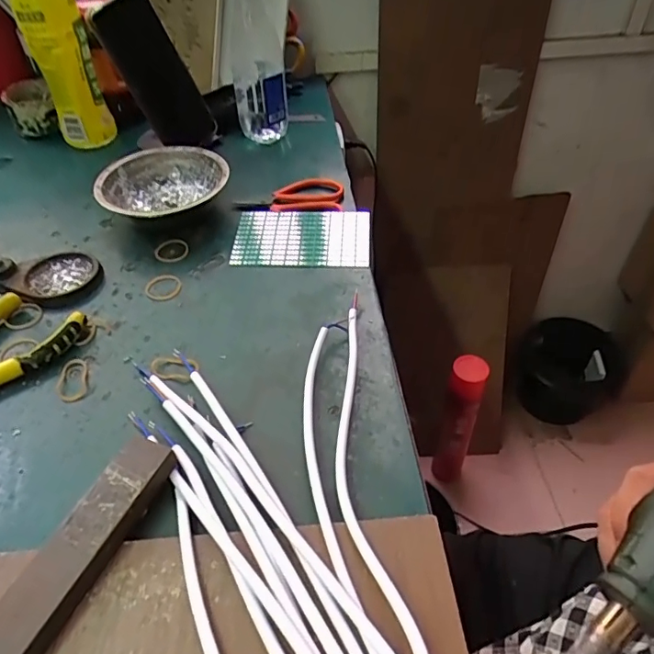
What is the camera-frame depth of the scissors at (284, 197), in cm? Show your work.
Edge pixels: (236, 202), (343, 200)
True span across the view ≈ 11.1 cm
Span in pixels = sqrt((343 - 236)^2 + (202 - 200)^2) = 107 px
Focal length ≈ 510 px
Distance from the camera = focal length * true span / span in pixels = 510 * 11.1 / 107 = 52.9 cm
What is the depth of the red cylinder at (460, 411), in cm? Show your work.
Edge pixels: (475, 355), (439, 481)
True span across the view ≈ 25.3 cm
Span in pixels = sqrt((475 - 439)^2 + (481 - 355)^2) = 131 px
Distance from the camera = focal length * true span / span in pixels = 510 * 25.3 / 131 = 98.5 cm
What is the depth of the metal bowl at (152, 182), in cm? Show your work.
Edge pixels: (92, 195), (229, 167)
True span across the view ≈ 14.3 cm
Span in pixels = sqrt((229 - 92)^2 + (195 - 167)^2) = 140 px
Distance from the camera = focal length * true span / span in pixels = 510 * 14.3 / 140 = 52.1 cm
